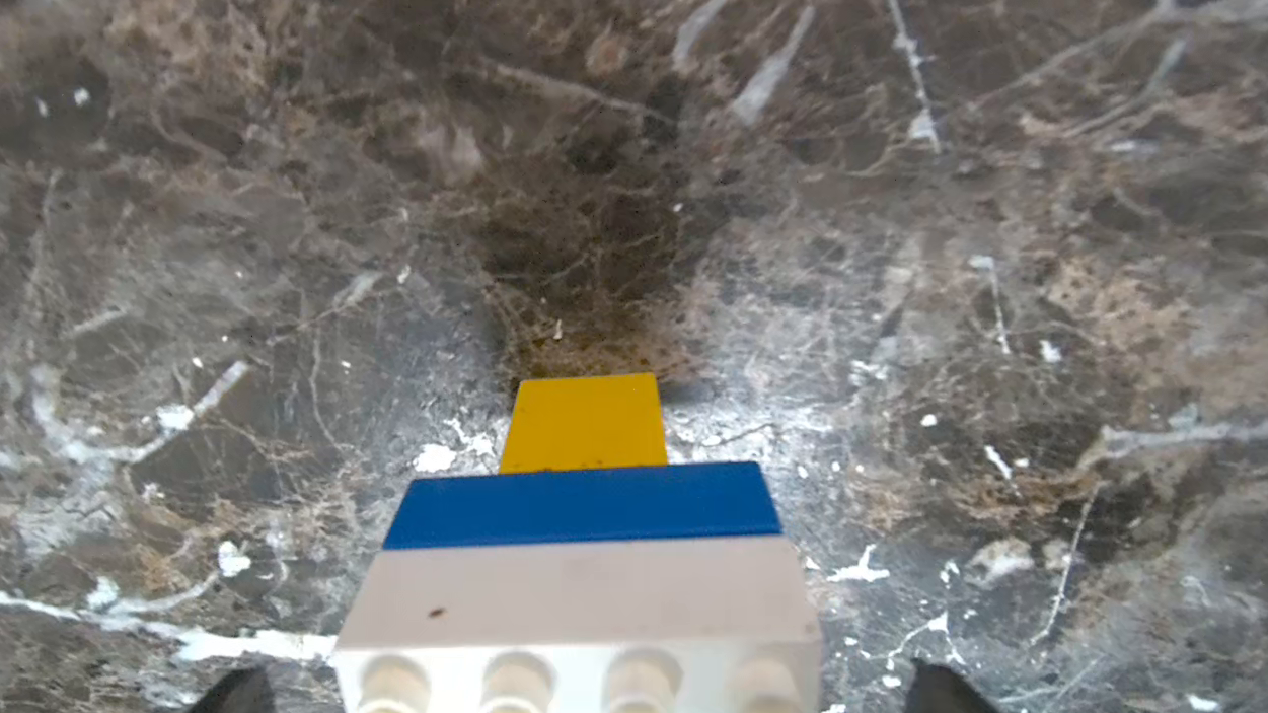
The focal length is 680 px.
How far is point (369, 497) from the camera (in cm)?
17.3
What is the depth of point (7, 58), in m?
0.141
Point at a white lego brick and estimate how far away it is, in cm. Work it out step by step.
Location: (503, 639)
Edge pixels: (343, 691), (817, 687)
Apparent size = √((817 - 343)² + (691 - 687)²) = 474 px
Real size ≈ 6.2 cm
Depth = focal length · real size / apparent size = 680 · 6.2 / 474 = 8.9 cm
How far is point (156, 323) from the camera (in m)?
0.159
